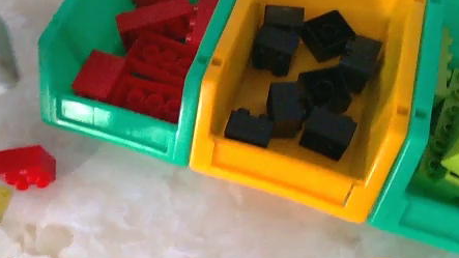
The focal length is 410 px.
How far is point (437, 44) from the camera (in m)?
0.251
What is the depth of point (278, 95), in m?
0.294
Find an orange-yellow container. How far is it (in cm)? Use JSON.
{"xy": [293, 169], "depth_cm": 26.2}
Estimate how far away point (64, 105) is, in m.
0.302
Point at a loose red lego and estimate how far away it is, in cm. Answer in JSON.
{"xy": [18, 165], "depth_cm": 29.6}
